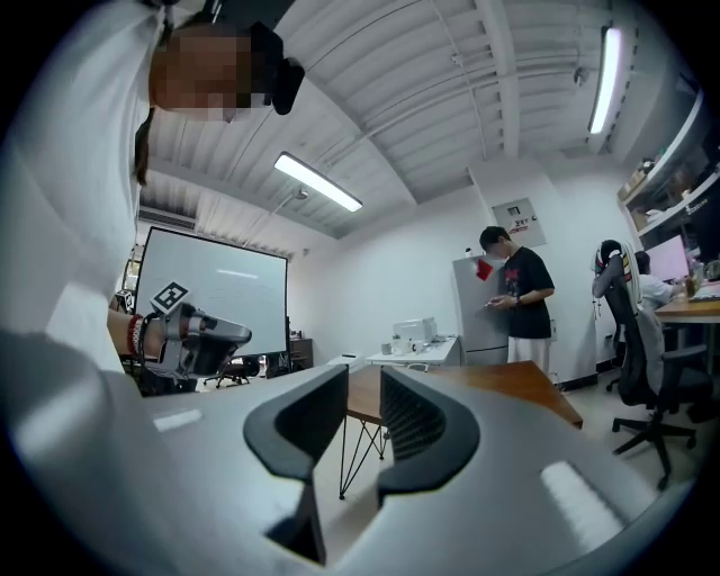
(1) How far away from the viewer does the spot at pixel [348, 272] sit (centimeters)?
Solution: approximately 325.0 cm
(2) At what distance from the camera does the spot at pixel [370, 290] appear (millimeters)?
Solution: approximately 2849 mm
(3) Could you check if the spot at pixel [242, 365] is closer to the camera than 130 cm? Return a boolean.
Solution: false
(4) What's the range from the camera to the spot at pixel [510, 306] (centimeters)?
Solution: approximately 97.0 cm
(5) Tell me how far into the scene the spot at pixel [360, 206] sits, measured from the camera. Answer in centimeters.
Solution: approximately 216.7 cm
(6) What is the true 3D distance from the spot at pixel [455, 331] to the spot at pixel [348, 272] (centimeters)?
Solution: approximately 211.0 cm
